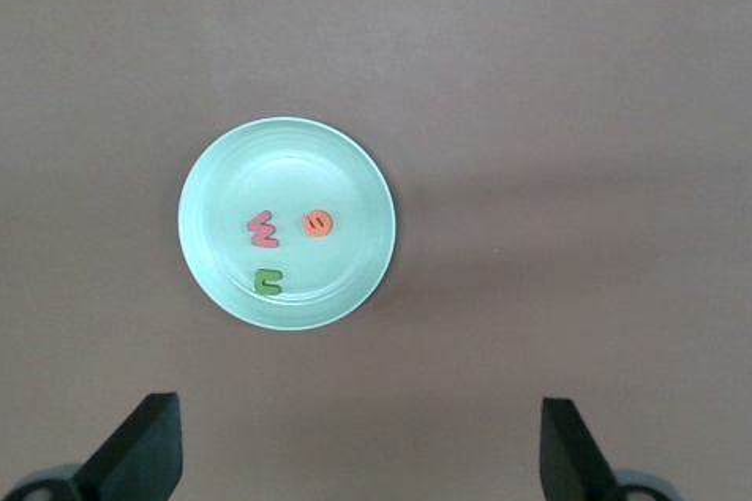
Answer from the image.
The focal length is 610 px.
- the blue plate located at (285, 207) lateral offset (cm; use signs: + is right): -10.0
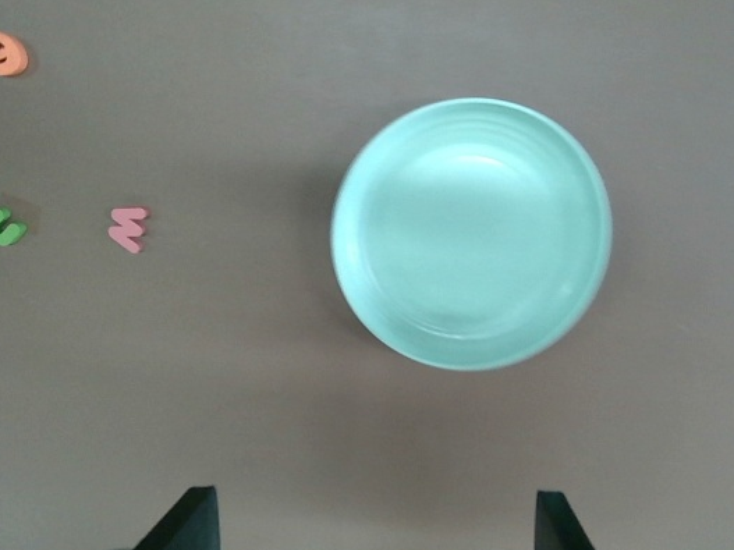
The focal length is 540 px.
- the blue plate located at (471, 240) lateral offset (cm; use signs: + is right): 5.4
